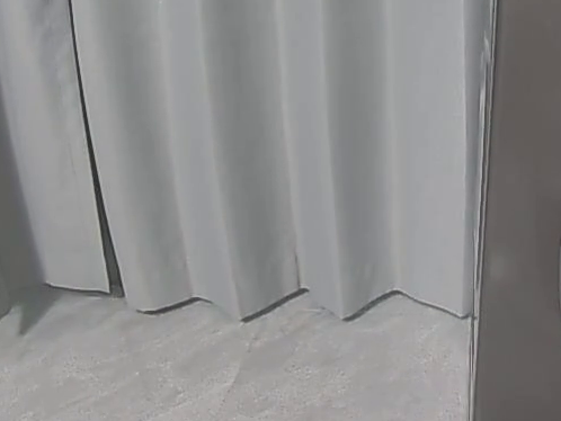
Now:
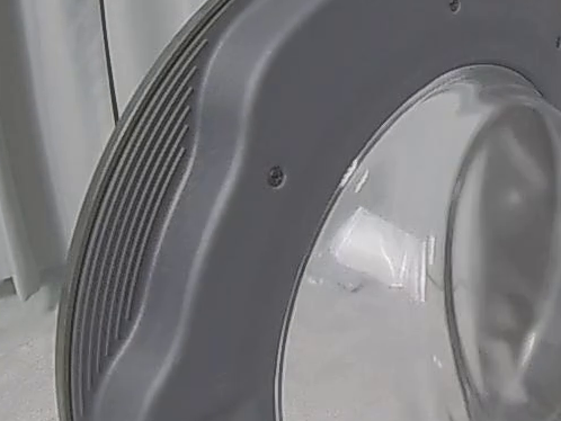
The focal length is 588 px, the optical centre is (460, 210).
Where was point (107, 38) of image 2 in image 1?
[76, 44]
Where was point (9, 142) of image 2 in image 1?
out of view
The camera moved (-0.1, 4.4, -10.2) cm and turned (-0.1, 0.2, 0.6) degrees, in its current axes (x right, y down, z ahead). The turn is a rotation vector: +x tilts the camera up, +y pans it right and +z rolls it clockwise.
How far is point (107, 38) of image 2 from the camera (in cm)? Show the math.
In image 1: (76, 44)
Lens distortion: too large to triangulate
Estimated depth ≈ 97.1 cm
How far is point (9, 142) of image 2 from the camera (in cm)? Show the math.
In image 1: out of view, so can't triangulate
Estimated depth ≈ 98.9 cm
